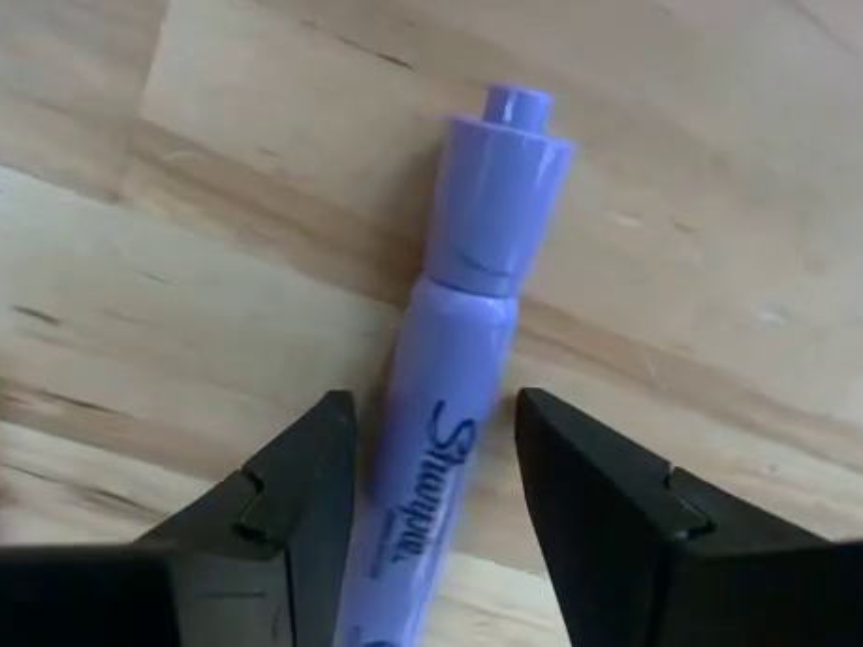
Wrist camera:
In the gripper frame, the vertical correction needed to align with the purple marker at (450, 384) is 1 centimeter up.
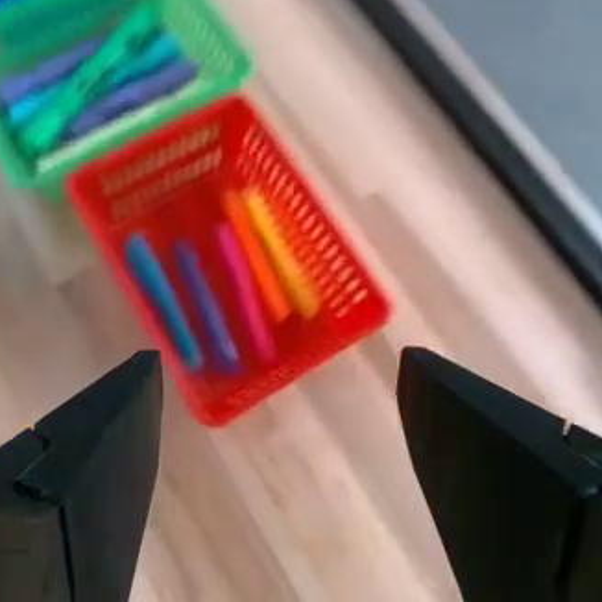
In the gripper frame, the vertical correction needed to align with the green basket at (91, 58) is 5 centimeters up.
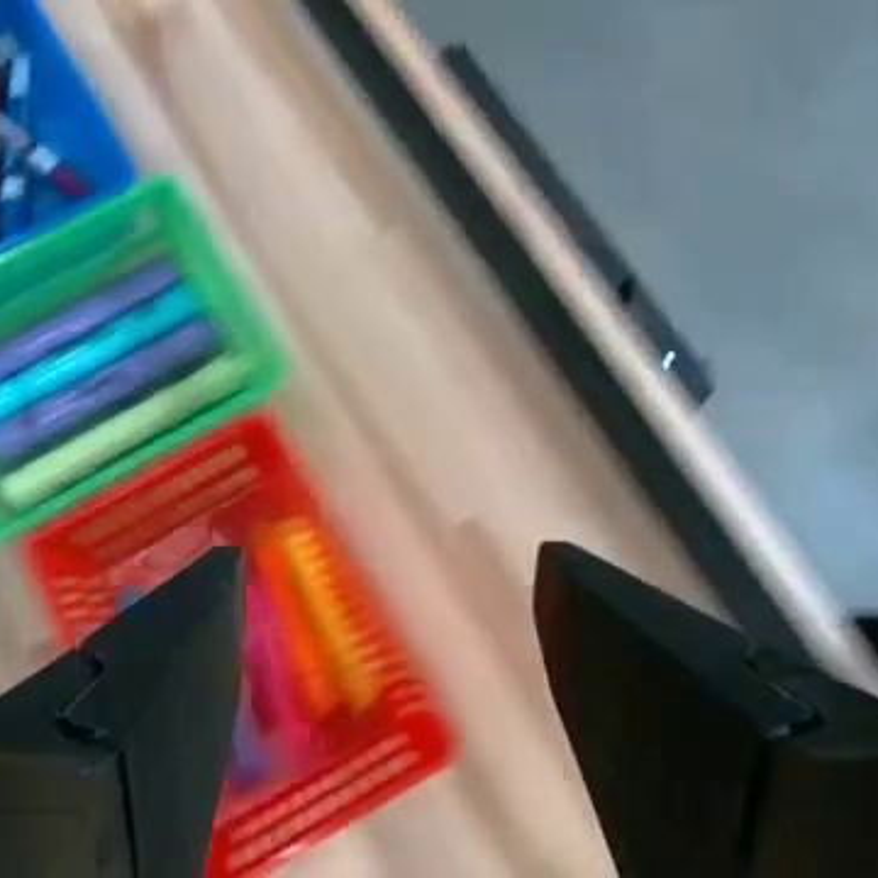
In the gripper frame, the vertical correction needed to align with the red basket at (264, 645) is 15 centimeters down.
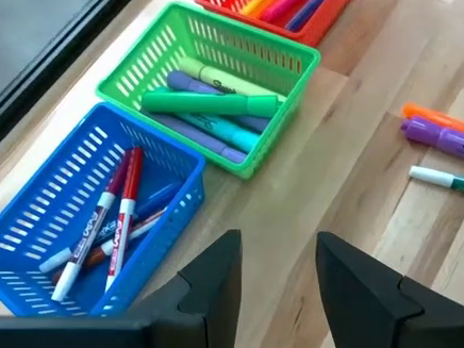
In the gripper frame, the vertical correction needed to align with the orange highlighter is 1 centimeter up.
